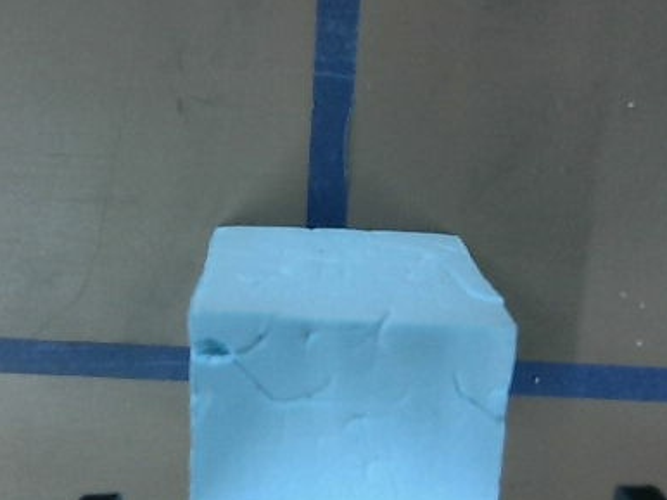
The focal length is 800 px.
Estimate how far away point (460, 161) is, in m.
0.196
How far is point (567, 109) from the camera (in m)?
0.193
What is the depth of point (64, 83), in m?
0.191
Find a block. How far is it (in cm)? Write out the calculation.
Position in the image: (353, 352)
Opposite edges: (192, 411), (503, 421)
Apparent span = √((503 - 192)² + (421 - 411)²) = 311 px
Actual span ≈ 5.7 cm
Distance = focal length × actual span / apparent span = 800 × 5.7 / 311 = 14.7 cm
